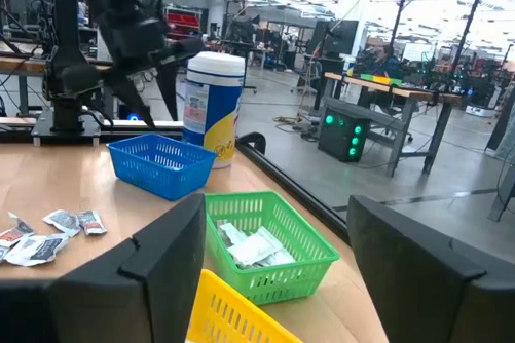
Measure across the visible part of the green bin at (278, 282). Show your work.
True size ≈ 16.7 cm
Edge pixels: (207, 194), (310, 294)
Size in pixels = √((310 − 207)² + (294 − 194)²) = 144 px
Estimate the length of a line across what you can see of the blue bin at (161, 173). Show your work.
True size ≈ 17.7 cm
Edge pixels: (110, 143), (206, 182)
Size in pixels = √((206 − 110)² + (182 − 143)²) = 104 px
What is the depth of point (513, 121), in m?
3.28
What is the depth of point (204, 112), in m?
0.63
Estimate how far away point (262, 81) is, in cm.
459.8
